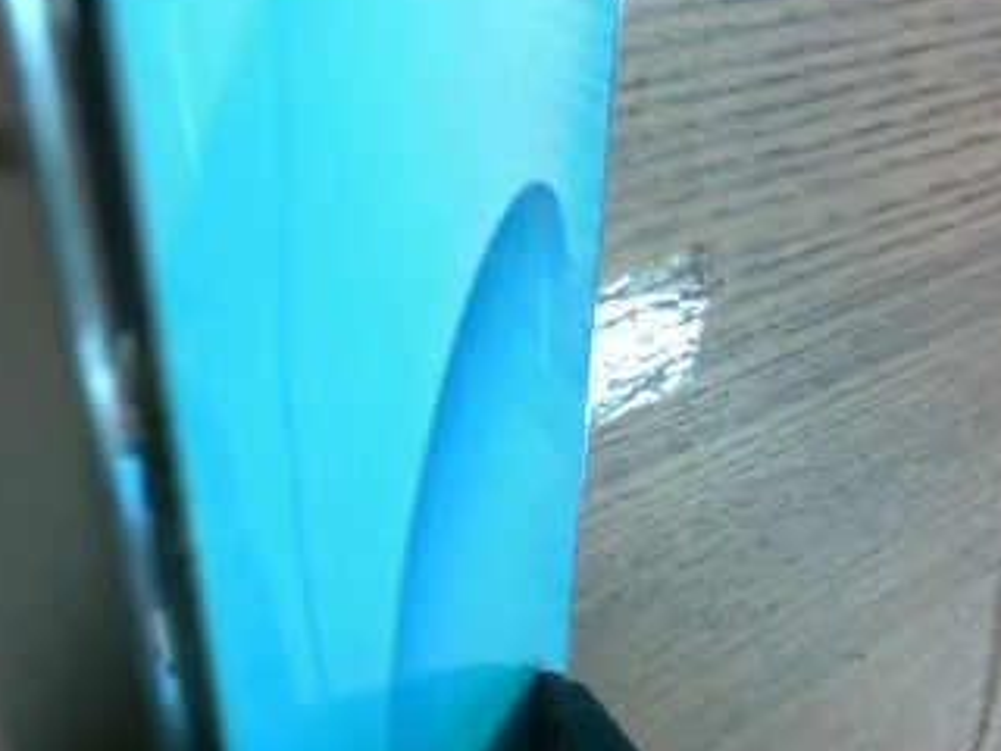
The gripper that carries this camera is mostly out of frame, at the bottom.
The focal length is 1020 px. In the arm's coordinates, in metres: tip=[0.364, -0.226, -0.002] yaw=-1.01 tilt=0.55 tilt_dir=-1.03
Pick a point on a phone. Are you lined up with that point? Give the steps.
Phone: pixel (195, 39)
Going straight down, the gripper lands at: (351, 639)
Gap right in the image ~ -0.015 m
Gap up in the image ~ 0.063 m
Image right, in the arm's axes = (cos(yaw), sin(yaw)) = (cos(-1.01), sin(-1.01)) = (0.532, -0.847)
Image up, in the arm's axes = (-sin(yaw), cos(yaw)) = (0.847, 0.532)
Move = gap right * image right + gap up * image up = -0.015 * (0.532, -0.847) + 0.063 * (0.847, 0.532) = (0.045, 0.046) m
Goal = tip + move = (0.364, -0.226) + (0.045, 0.046) = (0.409, -0.180) m
Length of the move = sqrt(0.045**2 + 0.046**2) = 0.064 m
Lined up (within 0.02 m)? 0.064 >= 0.02, so no
